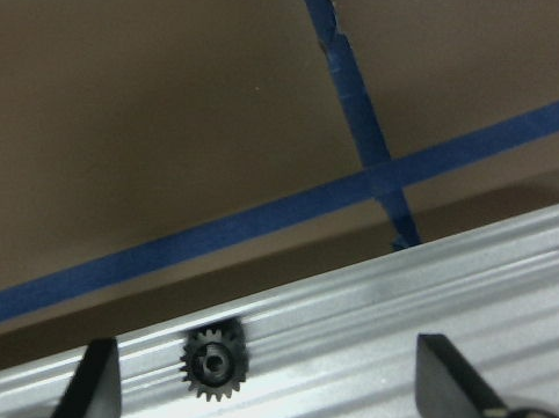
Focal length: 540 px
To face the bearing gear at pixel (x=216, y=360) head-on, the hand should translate 15 mm to the left and 6 mm down.
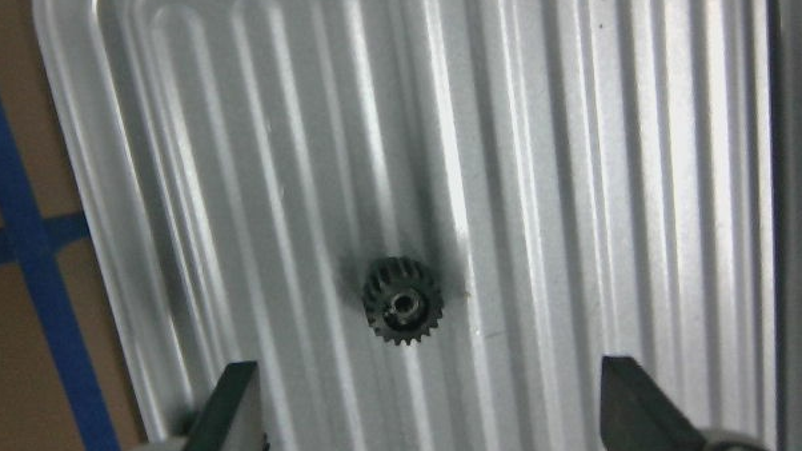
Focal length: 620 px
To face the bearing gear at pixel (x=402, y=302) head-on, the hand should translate 6 mm to the left and 15 mm up.
